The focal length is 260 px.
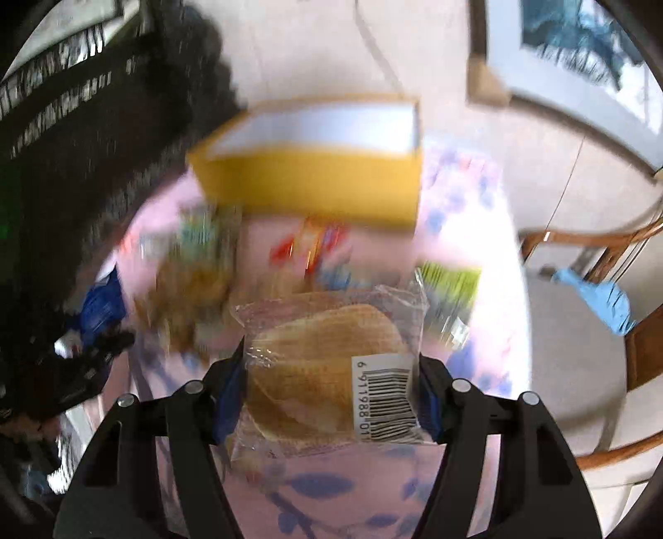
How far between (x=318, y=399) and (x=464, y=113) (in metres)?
0.597

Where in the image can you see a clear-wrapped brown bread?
[323,365]

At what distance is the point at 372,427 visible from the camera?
0.281ft

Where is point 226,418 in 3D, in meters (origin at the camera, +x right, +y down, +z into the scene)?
(-0.034, 0.049, 0.069)

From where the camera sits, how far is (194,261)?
0.336 meters

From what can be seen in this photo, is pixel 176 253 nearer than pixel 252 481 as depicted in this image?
No

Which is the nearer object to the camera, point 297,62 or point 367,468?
point 367,468

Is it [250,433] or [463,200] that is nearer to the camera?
[250,433]

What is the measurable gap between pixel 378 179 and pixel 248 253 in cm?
20.0

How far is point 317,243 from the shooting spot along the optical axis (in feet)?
0.995

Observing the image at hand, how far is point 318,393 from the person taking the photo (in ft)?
0.316

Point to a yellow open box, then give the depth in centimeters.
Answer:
(314,182), 28.9 centimeters

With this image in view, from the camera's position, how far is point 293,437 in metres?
0.091

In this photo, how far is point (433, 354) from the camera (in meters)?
0.226

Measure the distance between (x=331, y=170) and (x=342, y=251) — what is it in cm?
10.3

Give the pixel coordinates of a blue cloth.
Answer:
(597, 299)

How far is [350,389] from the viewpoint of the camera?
0.309 feet

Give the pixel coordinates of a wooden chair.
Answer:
[577,345]

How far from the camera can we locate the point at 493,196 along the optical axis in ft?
1.151

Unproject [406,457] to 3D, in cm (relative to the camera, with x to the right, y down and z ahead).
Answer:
(6.8, 16.1, 17.1)

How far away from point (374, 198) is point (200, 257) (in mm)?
253
